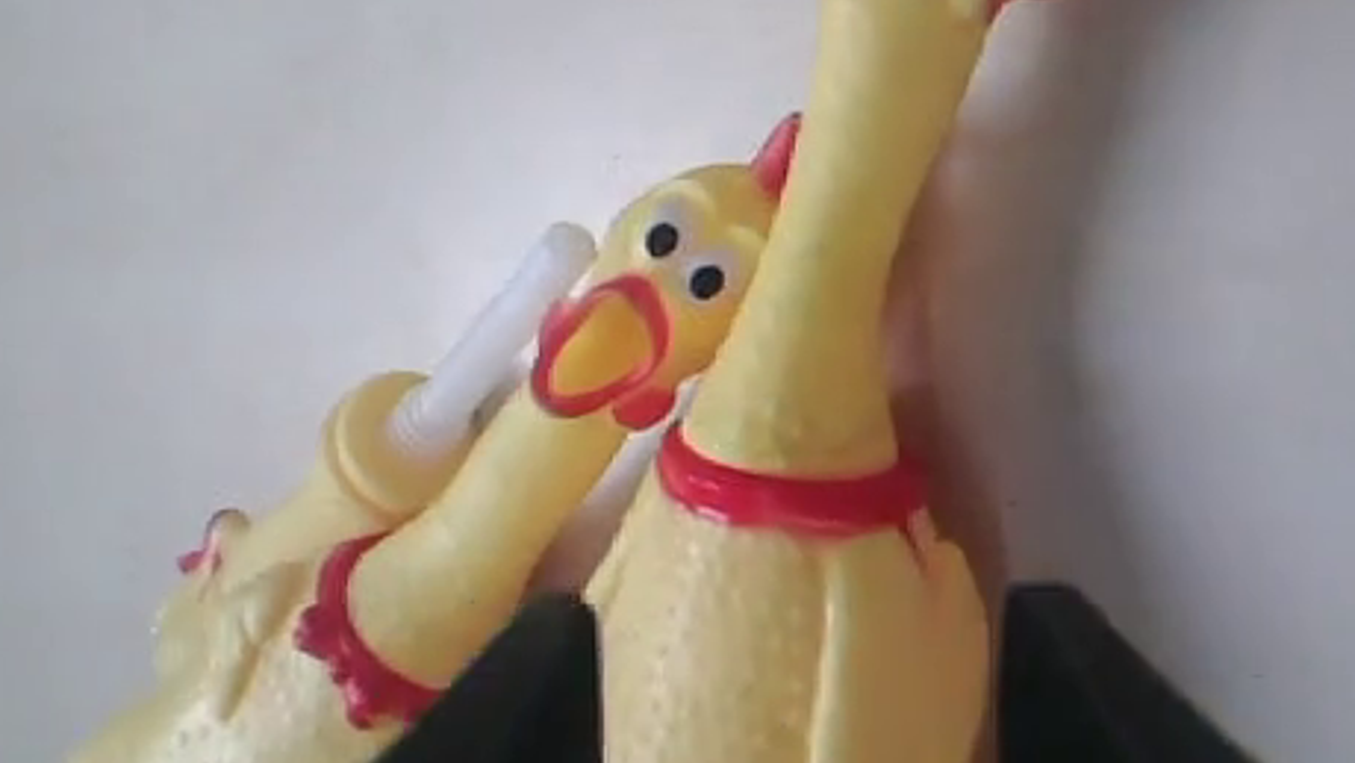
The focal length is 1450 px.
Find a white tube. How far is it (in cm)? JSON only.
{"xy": [434, 413], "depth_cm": 35.0}
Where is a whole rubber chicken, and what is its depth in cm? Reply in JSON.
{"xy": [793, 626], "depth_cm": 23.0}
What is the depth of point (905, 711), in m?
0.230
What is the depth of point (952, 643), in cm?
24.2
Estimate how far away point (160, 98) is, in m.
0.457
